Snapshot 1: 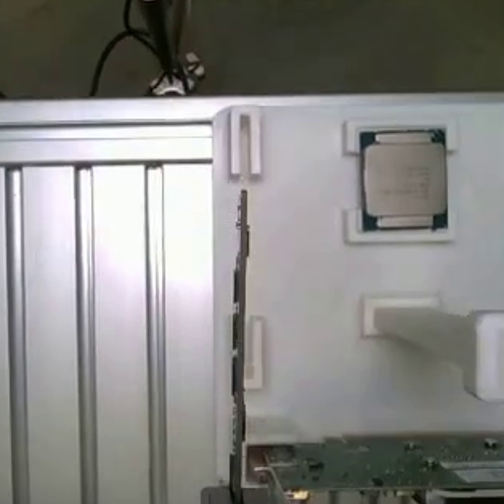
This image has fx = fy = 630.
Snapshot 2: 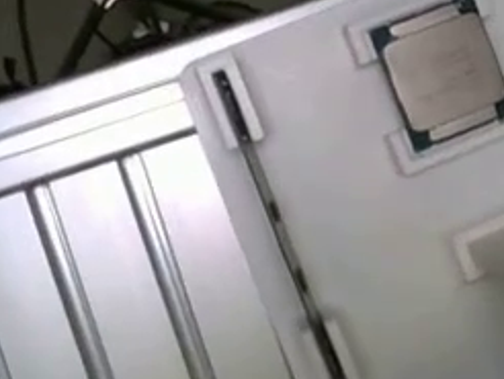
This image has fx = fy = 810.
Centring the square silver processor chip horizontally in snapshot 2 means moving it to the left.
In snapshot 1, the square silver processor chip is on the right.
